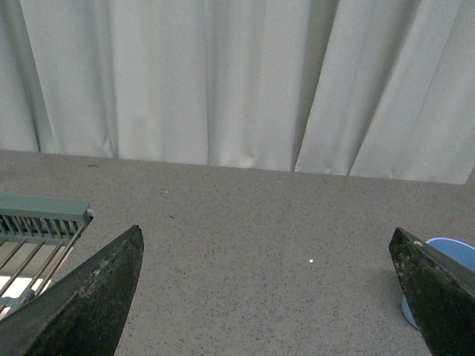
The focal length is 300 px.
left/right shift for the blue cup seen at <459, 251> = right 26.3 centimeters
